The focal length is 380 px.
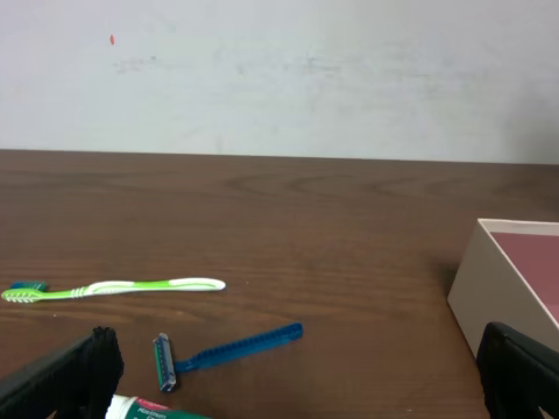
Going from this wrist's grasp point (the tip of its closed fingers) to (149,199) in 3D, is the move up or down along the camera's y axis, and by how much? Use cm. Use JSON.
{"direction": "up", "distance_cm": 4.6}

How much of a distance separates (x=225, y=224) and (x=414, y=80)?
36.2 centimetres

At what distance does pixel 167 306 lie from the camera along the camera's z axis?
334 millimetres

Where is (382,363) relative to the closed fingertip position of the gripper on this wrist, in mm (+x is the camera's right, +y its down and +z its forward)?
(78, 86, 195)

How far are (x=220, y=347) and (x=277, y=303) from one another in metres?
0.070

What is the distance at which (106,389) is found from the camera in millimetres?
83

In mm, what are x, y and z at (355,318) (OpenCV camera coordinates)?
(67, 96, 329)

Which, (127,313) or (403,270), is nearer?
(127,313)

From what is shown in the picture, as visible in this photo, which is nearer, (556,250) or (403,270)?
(556,250)

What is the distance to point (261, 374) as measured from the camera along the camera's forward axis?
0.918ft

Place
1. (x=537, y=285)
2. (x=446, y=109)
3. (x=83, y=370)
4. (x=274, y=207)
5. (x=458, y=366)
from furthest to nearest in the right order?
(x=446, y=109), (x=274, y=207), (x=537, y=285), (x=458, y=366), (x=83, y=370)

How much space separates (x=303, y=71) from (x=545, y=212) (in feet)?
1.293

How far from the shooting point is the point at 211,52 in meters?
0.539

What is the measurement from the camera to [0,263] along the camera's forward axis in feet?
1.223

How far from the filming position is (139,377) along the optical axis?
9.3 centimetres

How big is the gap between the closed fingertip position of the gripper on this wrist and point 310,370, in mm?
208

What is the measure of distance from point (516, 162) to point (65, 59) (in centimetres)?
73.7

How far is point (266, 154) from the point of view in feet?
2.044

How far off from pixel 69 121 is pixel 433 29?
557 millimetres

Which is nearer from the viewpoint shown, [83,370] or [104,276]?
[83,370]

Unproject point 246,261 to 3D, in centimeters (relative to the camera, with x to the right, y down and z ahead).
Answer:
(-3.4, 5.3, 39.2)

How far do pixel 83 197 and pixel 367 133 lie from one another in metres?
0.424

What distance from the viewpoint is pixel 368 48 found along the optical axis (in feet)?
1.775

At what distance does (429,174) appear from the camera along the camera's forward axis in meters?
0.591

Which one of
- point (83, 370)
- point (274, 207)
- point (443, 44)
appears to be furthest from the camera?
point (443, 44)

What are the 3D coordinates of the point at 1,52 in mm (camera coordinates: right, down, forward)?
(-385, -217, 532)

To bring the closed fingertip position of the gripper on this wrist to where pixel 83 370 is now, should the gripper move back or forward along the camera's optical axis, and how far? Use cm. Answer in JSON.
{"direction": "back", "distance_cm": 2.2}
